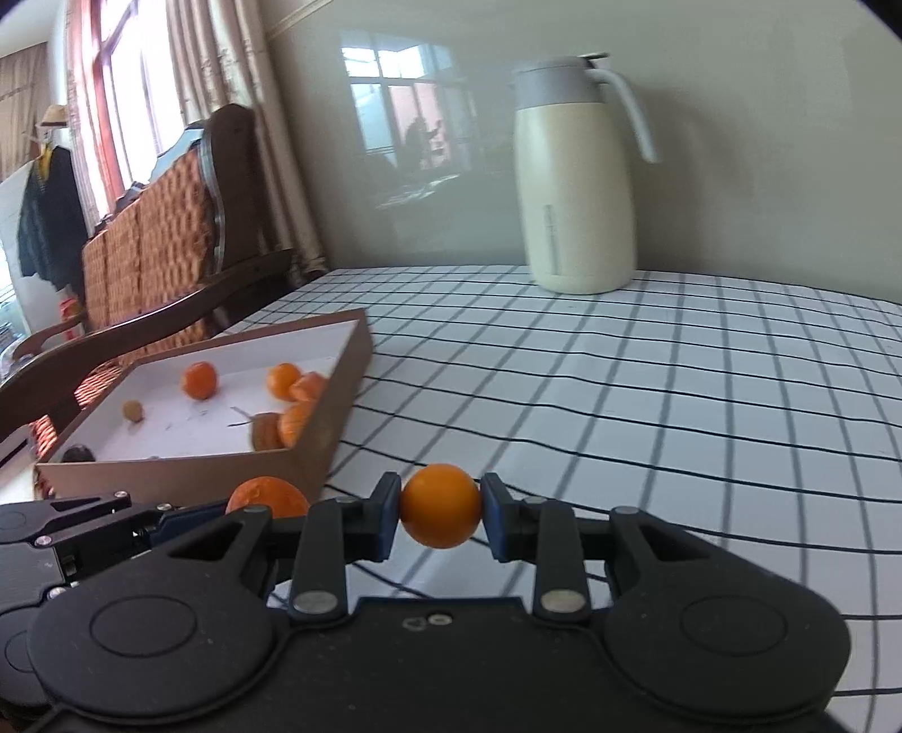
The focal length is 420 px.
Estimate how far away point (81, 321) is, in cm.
164.8
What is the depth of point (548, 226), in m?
0.423
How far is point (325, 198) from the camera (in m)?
0.758
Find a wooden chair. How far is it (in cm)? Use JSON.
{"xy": [170, 237], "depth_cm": 76.4}
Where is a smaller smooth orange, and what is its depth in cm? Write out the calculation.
Location: (441, 506)
Edge pixels: (441, 463), (441, 549)
Span in the image = 549 − 463 = 86 px
Real span ≈ 2.8 cm
Distance from the camera = focal length × real span ÷ span in the image = 420 × 2.8 ÷ 86 = 13.7 cm
